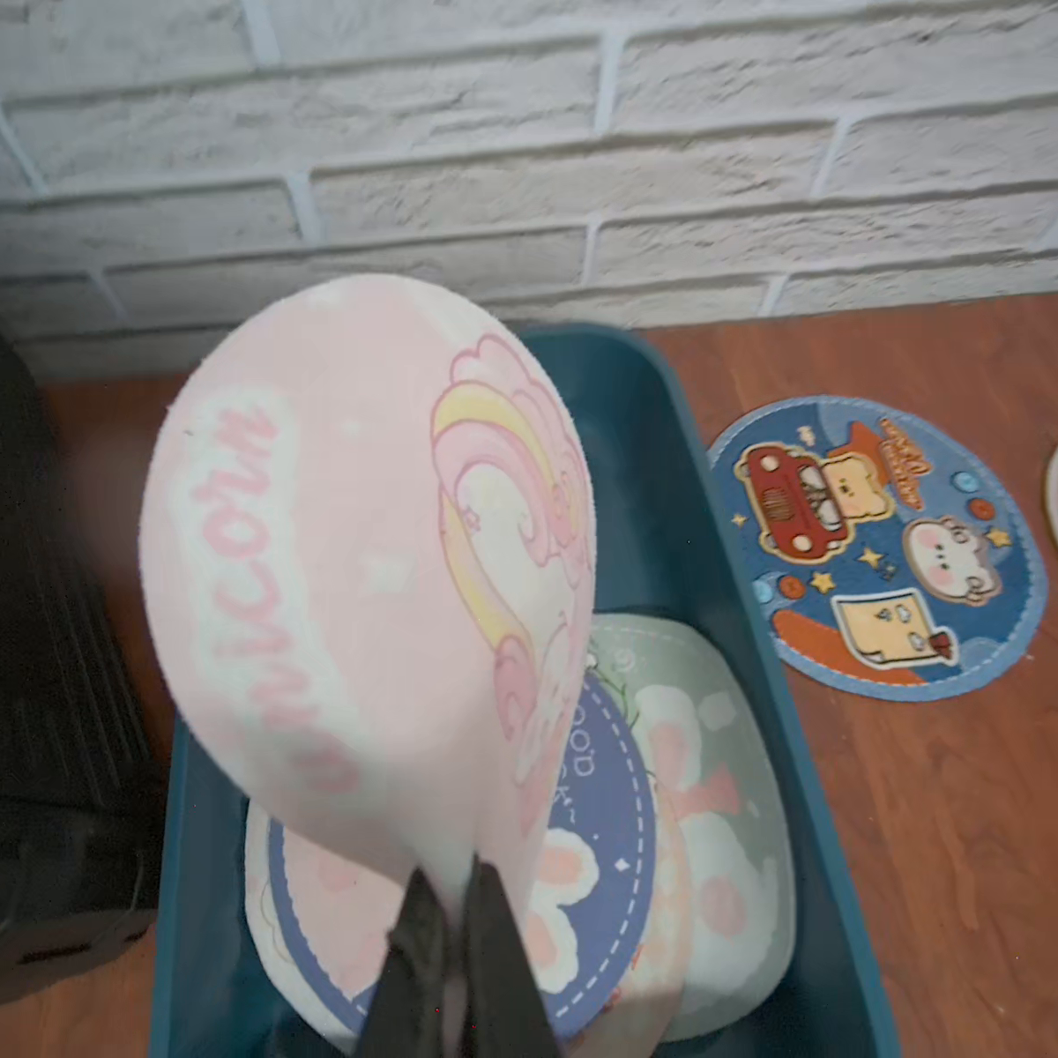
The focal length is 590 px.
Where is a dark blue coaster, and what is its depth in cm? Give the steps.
Location: (897, 575)
Opposite edges: (836, 397), (936, 698)
Span in the image = sqrt((936 - 836)^2 + (698 - 397)^2) = 317 px
Physical span ≈ 18.0 cm
Depth = focal length * physical span / span in the image = 590 * 18.0 / 317 = 33.5 cm
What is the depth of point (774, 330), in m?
0.41
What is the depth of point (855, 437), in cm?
37.0
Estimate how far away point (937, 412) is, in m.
0.38
